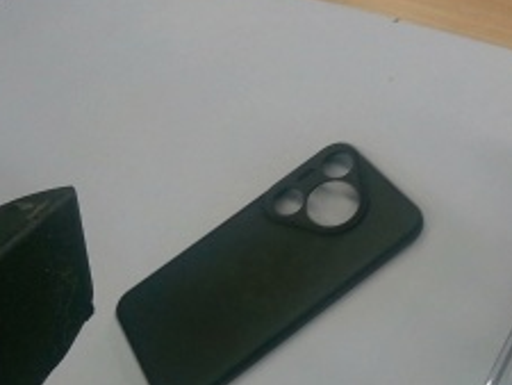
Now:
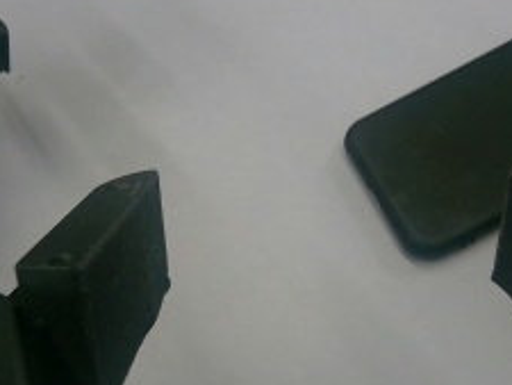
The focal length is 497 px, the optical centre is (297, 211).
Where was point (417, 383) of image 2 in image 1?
out of view
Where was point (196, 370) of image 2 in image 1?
out of view
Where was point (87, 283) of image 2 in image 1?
on the gripper
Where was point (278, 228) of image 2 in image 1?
out of view
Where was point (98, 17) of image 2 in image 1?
out of view
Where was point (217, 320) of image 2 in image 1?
out of view
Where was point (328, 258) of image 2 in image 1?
out of view
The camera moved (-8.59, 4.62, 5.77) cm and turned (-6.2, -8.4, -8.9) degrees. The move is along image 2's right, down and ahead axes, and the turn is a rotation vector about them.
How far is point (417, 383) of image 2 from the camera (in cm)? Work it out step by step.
Match in image 1: out of view, so can't triangulate
Estimated depth ≈ 18.3 cm
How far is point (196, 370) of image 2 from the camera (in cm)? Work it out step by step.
Match in image 1: out of view, so can't triangulate
Estimated depth ≈ 21.1 cm
